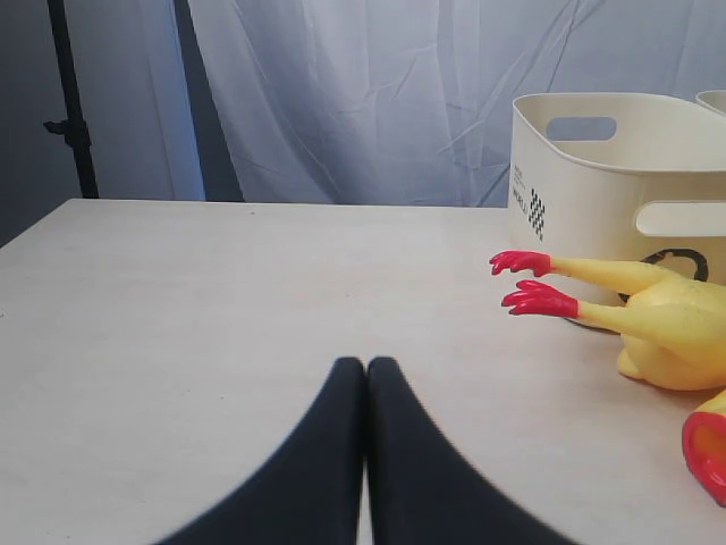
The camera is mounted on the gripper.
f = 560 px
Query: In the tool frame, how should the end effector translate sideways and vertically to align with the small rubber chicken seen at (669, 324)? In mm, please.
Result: To line the gripper up with the small rubber chicken seen at (669, 324) in its own frame, it should move 191 millimetres to the right and 97 millimetres down.
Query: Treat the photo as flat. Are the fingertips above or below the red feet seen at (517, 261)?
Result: In the photo, the fingertips are below the red feet seen at (517, 261).
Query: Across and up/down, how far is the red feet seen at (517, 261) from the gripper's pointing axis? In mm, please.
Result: The sideways and vertical offset from the gripper's axis to the red feet seen at (517, 261) is 107 millimetres to the right and 75 millimetres down.
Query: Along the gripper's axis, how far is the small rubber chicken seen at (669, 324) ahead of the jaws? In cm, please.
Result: The small rubber chicken seen at (669, 324) lies ahead of the gripper tips, along the gripper axis, by 21.3 centimetres.
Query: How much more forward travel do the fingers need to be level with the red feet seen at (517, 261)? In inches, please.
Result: The gripper's remaining advance to be level with the red feet seen at (517, 261) is 10.3 inches.
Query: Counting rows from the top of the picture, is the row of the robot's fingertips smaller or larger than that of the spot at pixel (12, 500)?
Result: The row number is smaller for the robot's fingertips.
